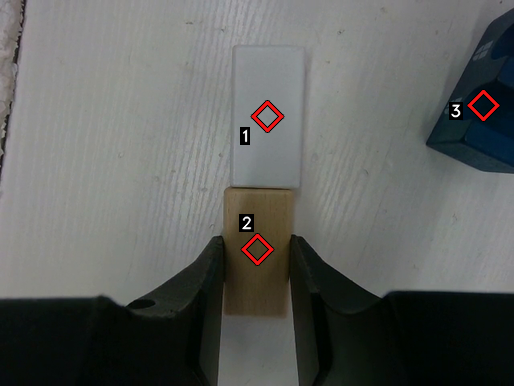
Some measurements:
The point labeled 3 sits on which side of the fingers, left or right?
Right.
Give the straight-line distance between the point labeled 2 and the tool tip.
Approximately 1.5 cm.
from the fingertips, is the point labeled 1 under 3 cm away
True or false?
False.
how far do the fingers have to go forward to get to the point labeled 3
Approximately 2.4 cm.
